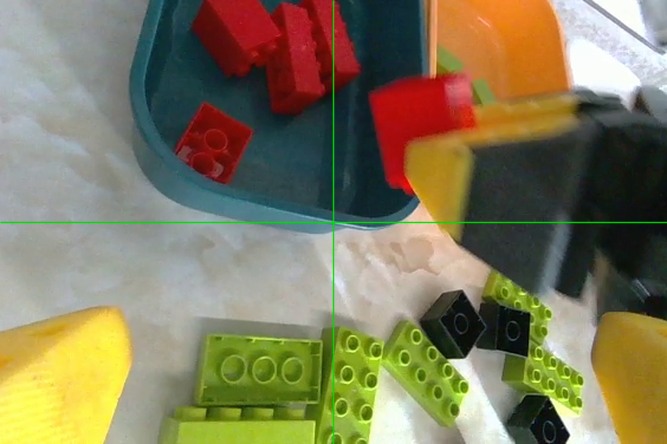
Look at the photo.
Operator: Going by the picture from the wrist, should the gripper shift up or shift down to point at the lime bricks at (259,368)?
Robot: Down
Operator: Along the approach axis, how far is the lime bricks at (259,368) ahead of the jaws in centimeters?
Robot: 9.6 centimeters
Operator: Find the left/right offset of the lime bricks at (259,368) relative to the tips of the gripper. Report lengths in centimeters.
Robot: Left by 5.1 centimeters
